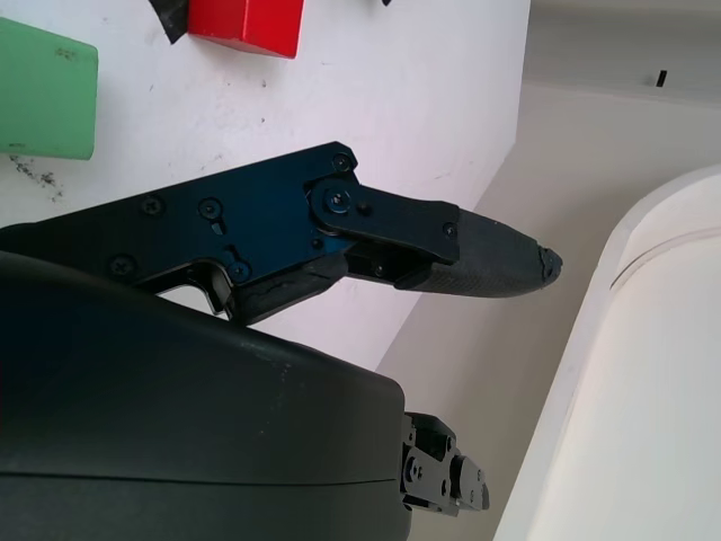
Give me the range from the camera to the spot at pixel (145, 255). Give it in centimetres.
7.6

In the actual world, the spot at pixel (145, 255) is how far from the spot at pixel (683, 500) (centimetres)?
101.4

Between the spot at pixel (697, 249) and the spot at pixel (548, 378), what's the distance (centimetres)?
55.8

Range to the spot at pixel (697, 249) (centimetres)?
114.2

